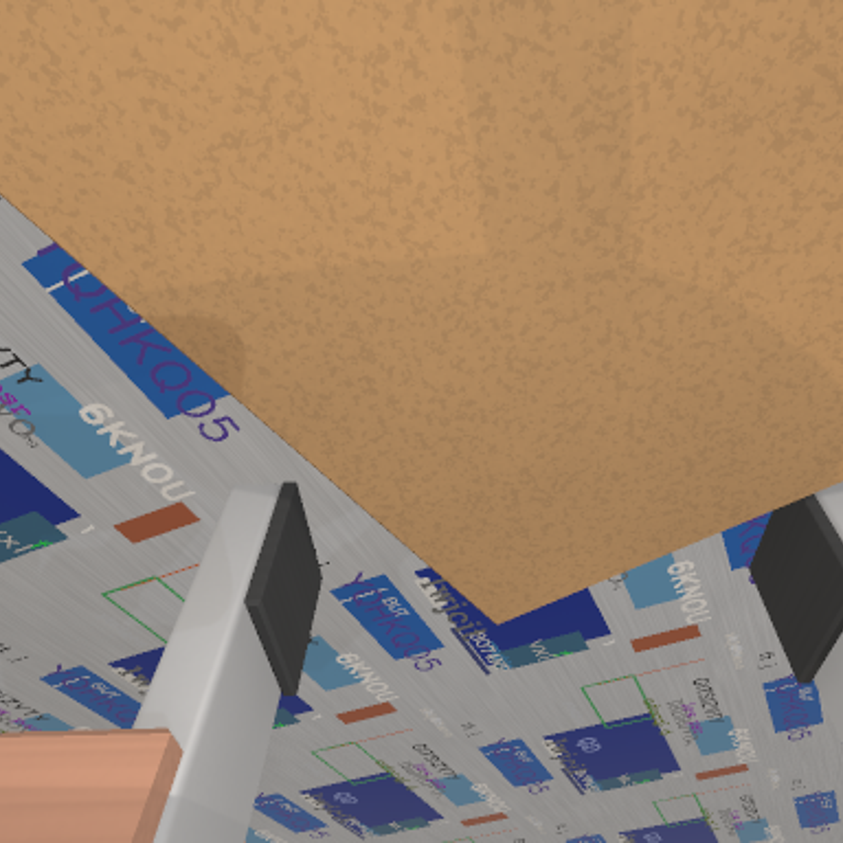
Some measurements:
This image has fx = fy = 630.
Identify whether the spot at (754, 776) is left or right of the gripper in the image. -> right
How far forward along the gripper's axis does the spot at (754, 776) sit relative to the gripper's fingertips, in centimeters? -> 8.7 centimeters
